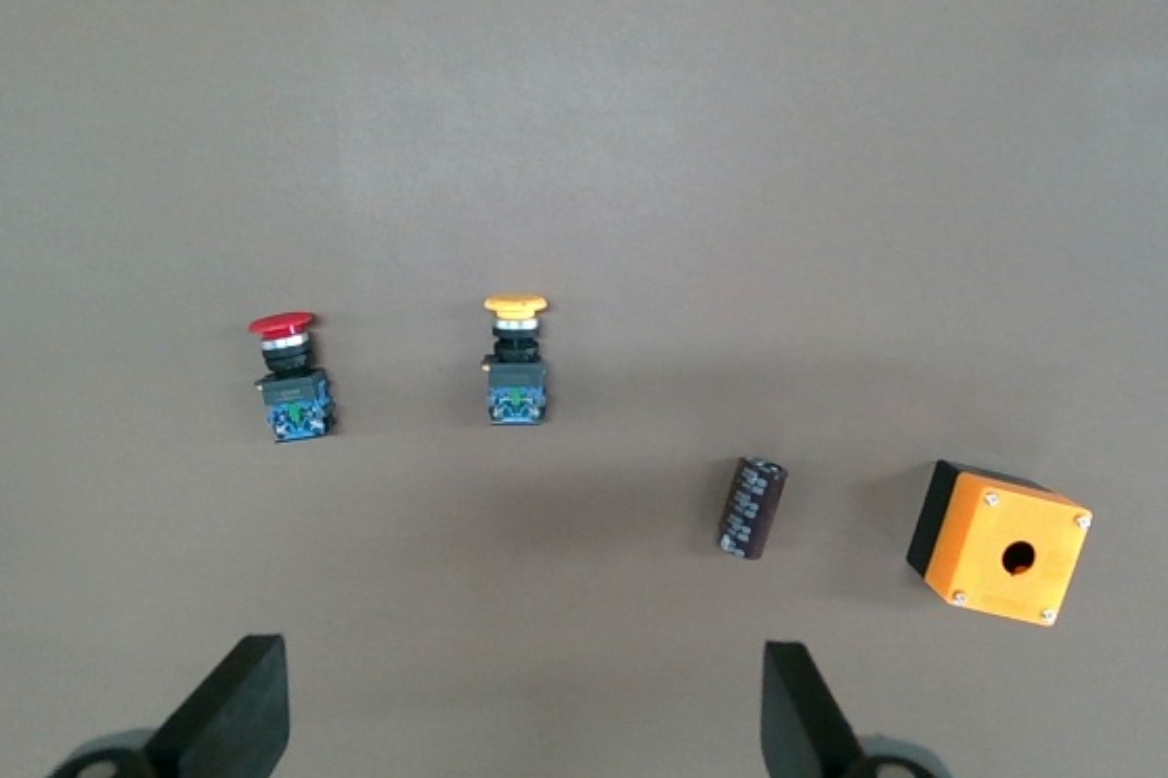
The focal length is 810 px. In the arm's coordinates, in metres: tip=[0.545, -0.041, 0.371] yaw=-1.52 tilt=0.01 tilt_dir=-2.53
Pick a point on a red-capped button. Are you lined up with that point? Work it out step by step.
Red-capped button: at (279, 326)
Where the gripper would land: (559, 385)
Gap right in the picture ≈ -0.169 m
Gap up in the picture ≈ 0.043 m
Picture right, in the arm's axes = (cos(yaw), sin(yaw)) = (cos(-1.52), sin(-1.52)) = (0.051, -0.999)
Picture up, in the arm's axes = (-sin(yaw), cos(yaw)) = (0.999, 0.051)
Move = gap right * picture right + gap up * picture up = -0.169 * (0.051, -0.999) + 0.043 * (0.999, 0.051) = (0.034, 0.171) m
New position = tip + move = (0.545, -0.041) + (0.034, 0.171) = (0.579, 0.130) m
Distance to move = sqrt(0.034^2 + 0.171^2) = 0.174 m
Lined up (within 0.02 m)? 0.174 >= 0.02, so no
